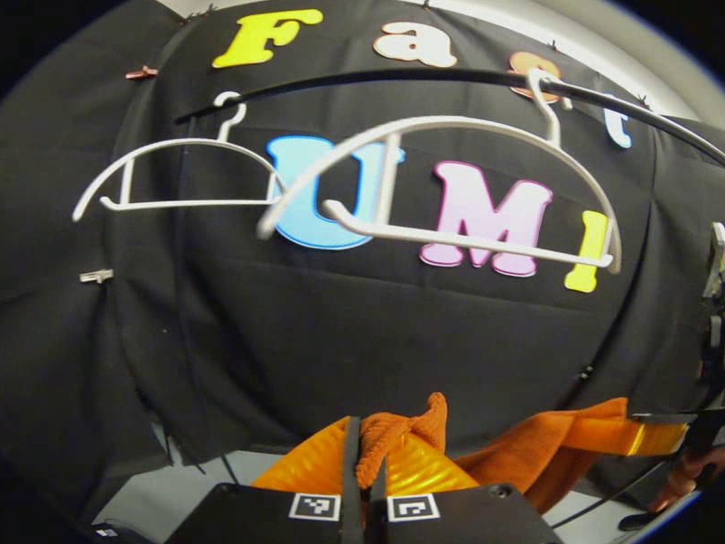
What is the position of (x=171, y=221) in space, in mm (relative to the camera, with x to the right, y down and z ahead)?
(-530, -166, 665)

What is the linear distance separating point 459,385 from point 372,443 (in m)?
0.878

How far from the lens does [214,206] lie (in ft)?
2.129

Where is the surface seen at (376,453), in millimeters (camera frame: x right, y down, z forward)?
(5, 74, 85)

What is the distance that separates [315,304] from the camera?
73.3 centimetres

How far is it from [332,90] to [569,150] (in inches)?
28.49

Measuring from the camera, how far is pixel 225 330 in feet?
2.447

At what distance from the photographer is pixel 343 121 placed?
0.635 m

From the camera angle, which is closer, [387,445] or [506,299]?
[387,445]

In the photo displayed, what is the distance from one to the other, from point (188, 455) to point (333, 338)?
0.954m

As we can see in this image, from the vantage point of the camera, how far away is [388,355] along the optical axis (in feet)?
2.584

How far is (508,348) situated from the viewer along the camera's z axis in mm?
808

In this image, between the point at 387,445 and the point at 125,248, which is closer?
the point at 387,445

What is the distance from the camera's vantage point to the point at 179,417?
0.804 meters

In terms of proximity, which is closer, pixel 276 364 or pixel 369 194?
pixel 369 194

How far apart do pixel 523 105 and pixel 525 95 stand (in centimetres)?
4.9

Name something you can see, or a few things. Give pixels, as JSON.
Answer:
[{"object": "orange garment", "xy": [411, 436]}, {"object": "dark rail", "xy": [690, 138]}, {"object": "bare white hanger", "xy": [438, 182]}]

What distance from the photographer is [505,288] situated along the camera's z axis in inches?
29.35
